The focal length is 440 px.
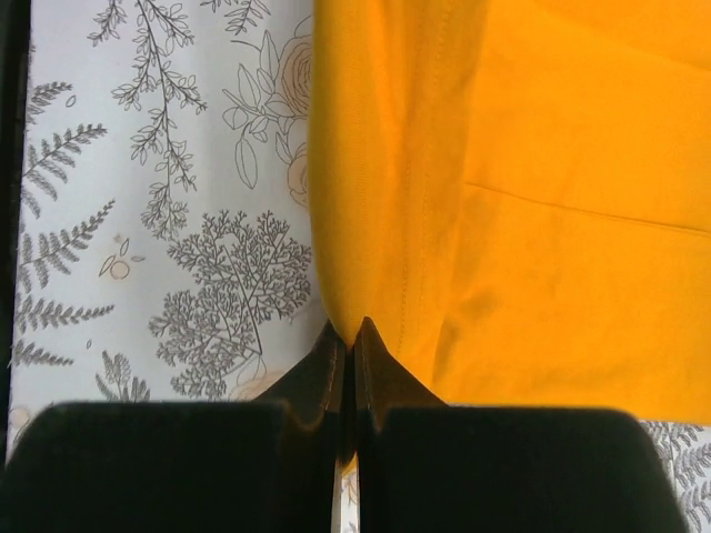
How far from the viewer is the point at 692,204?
0.699 feet

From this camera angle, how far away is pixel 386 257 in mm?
174

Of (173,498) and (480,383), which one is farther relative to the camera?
(480,383)

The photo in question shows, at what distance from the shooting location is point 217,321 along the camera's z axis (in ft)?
0.61

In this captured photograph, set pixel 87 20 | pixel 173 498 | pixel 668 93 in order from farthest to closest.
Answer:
pixel 668 93, pixel 87 20, pixel 173 498

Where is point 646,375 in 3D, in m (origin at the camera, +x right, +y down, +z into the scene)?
(0.147, 0.053, 0.219)

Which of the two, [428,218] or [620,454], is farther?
[428,218]

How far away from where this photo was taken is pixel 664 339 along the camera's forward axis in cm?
21.9

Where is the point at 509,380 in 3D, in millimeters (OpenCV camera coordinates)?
(72, 51, 203)

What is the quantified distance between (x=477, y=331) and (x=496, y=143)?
0.08 m

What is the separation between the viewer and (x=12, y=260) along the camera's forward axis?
173mm

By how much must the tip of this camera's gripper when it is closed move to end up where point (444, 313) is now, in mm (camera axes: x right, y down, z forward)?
(41, 0, 45)

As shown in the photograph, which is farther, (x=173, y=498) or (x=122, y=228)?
(x=122, y=228)

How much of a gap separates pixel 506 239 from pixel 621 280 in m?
0.07

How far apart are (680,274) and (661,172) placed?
52mm

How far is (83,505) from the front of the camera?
0.03m

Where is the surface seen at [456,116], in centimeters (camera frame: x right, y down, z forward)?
(4.2, -6.5, 18.3)

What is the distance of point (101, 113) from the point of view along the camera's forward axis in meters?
0.17

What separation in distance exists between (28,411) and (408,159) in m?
0.19

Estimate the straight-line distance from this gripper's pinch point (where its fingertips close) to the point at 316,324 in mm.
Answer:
48

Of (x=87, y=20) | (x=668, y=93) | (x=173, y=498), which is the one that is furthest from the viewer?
(x=668, y=93)

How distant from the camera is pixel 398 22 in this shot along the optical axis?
0.576 ft

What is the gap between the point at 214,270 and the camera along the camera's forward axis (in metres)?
0.18

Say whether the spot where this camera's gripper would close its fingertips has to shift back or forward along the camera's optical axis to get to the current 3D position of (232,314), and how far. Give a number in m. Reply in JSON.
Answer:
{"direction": "forward", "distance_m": 0.038}

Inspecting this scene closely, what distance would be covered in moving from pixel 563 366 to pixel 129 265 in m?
0.20

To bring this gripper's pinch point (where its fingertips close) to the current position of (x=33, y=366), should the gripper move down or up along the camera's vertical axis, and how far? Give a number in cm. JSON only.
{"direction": "down", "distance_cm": 2.0}
